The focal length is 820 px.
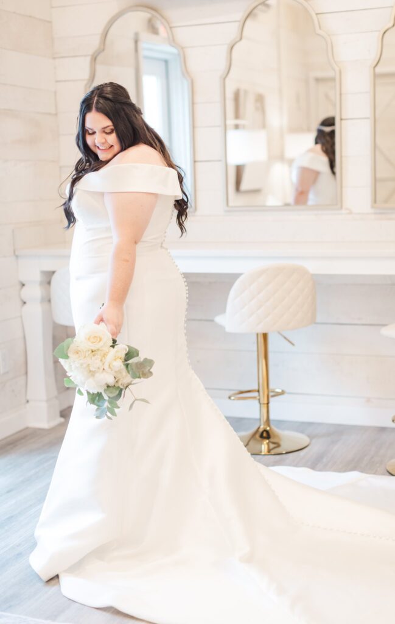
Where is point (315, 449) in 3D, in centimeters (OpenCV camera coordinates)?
(58, 67, 401)

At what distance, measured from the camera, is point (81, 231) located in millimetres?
2734

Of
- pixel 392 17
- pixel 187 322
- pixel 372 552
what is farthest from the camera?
pixel 187 322

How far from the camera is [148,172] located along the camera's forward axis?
2564mm

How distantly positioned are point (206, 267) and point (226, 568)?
189 centimetres

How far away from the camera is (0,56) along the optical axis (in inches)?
170

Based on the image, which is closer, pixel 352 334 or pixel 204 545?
pixel 204 545

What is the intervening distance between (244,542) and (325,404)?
81.8 inches

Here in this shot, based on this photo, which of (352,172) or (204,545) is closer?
(204,545)

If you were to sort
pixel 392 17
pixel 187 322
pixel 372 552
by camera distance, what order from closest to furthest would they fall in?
pixel 372 552 < pixel 392 17 < pixel 187 322

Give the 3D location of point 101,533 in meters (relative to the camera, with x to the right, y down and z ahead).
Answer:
(-0.31, 0.71, 2.63)

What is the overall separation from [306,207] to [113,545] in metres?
2.24

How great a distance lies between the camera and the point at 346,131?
13.7ft

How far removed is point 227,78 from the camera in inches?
171

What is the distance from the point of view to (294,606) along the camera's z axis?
2.25 m

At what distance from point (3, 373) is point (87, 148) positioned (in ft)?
6.63

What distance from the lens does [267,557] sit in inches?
96.3

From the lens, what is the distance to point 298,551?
2.50m

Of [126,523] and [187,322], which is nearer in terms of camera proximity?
[126,523]

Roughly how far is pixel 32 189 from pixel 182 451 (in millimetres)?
2442

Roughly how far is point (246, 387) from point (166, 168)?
2.22m

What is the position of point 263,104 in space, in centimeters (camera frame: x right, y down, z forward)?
(34, -108, 428)

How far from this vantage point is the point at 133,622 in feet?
7.85
